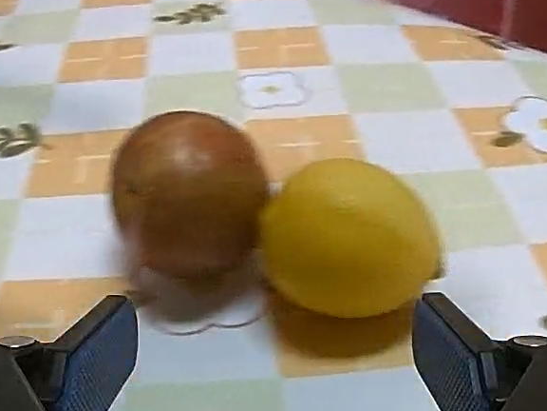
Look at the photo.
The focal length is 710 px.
Give me the width of the yellow fruit at pixel x=347, y=238, please. I need it in mm.
Answer:
Around 61 millimetres across.
Guess how far the yellow fruit at pixel x=347, y=238 is from the lens. I need it in mm.
Answer:
Close to 230 millimetres.
